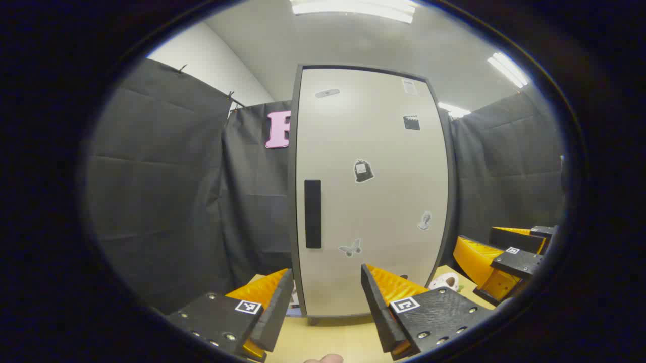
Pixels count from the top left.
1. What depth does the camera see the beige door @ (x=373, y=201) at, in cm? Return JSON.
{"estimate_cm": 32.8}
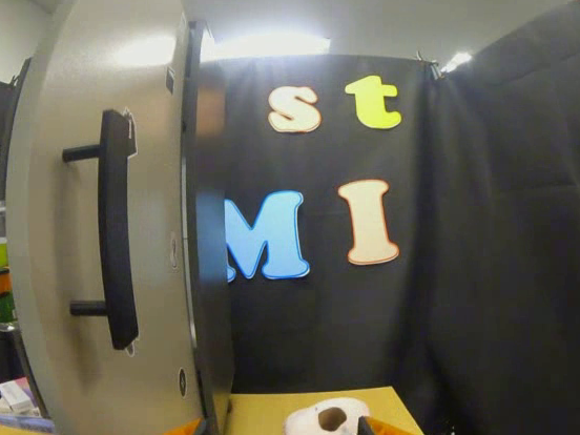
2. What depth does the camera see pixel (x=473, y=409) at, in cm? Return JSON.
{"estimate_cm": 68.6}
